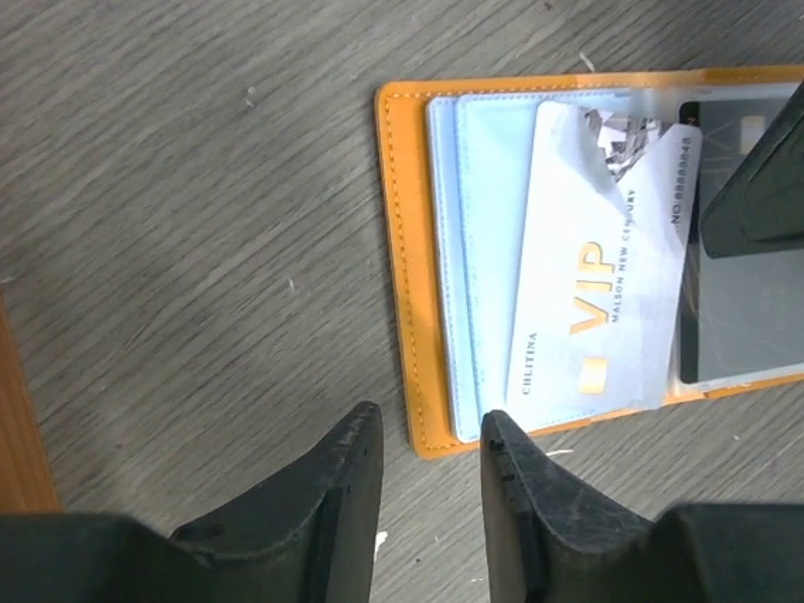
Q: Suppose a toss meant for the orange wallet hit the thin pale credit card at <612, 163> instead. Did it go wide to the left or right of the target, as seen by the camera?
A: right
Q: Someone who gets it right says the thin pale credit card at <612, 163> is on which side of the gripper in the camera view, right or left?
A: right
